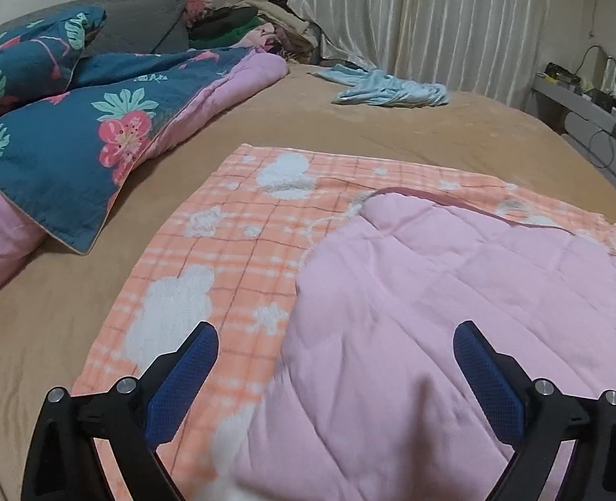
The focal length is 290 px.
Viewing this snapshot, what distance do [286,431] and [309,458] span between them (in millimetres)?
19

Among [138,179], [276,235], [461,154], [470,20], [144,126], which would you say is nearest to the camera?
[276,235]

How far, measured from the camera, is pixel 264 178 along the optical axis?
45.4 cm

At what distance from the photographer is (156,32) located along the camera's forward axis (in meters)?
1.10

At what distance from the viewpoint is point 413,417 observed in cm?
11.7

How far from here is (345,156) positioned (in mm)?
521

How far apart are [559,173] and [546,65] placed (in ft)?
7.66

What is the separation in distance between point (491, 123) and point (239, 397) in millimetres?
1102

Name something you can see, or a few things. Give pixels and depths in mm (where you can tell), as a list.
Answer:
- orange checked blanket [222, 257]: 337 mm
- light blue garment [386, 92]: 806 mm
- blue floral duvet [62, 144]
- pink quilted garment [405, 323]
- tan bed [429, 135]: 640 mm

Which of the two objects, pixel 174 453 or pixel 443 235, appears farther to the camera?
pixel 443 235

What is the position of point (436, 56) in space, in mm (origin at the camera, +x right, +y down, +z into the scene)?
(1045, -1639, 1863)

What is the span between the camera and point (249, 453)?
12.8 cm

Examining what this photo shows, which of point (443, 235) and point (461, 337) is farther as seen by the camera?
point (443, 235)

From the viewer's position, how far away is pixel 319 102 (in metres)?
0.81

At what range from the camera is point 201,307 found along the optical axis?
0.937 feet

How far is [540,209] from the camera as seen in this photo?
15.85 inches

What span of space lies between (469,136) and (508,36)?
2122mm

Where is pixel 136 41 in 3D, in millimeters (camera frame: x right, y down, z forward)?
(-914, -1047, 994)
